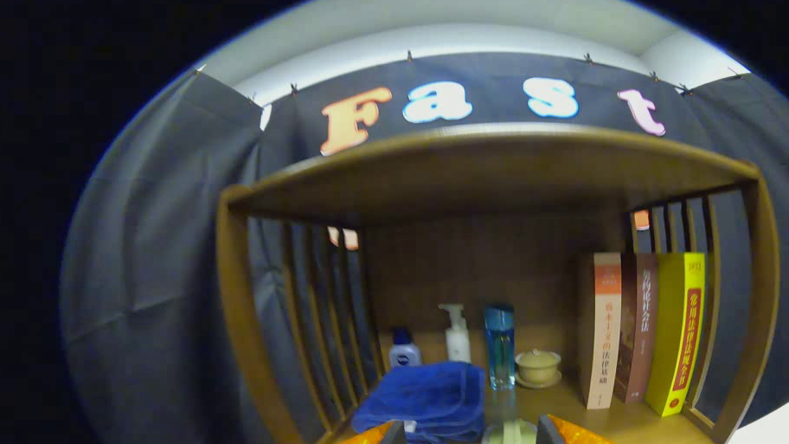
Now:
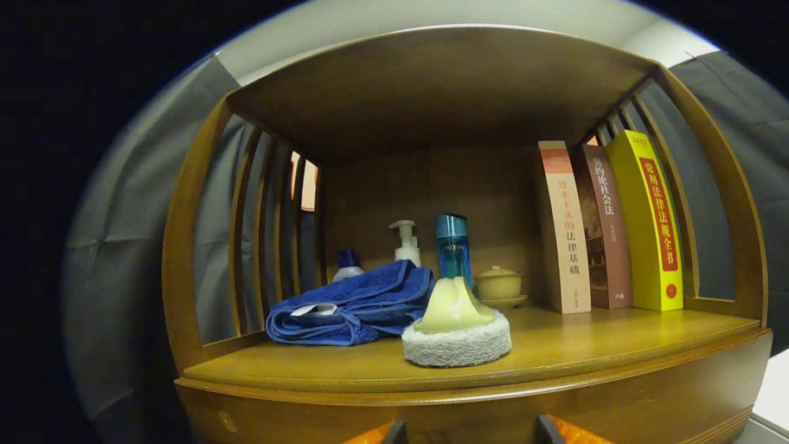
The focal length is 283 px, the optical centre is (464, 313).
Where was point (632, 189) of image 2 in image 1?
[671, 316]
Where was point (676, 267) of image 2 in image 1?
[684, 386]
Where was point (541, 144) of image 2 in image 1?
[596, 256]
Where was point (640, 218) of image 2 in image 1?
[669, 342]
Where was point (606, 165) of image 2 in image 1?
[654, 280]
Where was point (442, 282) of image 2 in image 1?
[506, 434]
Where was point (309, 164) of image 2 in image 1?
[347, 234]
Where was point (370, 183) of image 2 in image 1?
[415, 253]
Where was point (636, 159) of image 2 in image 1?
[685, 289]
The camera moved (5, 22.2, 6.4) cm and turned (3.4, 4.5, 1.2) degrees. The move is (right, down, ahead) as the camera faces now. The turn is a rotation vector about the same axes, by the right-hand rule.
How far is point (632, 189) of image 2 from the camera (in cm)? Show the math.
In image 1: (671, 316)
Lens distortion: too large to triangulate
Depth by eye ≈ 32.0 cm
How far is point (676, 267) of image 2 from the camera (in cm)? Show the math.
In image 1: (684, 386)
Lens distortion: too large to triangulate
Depth by eye ≈ 30.0 cm
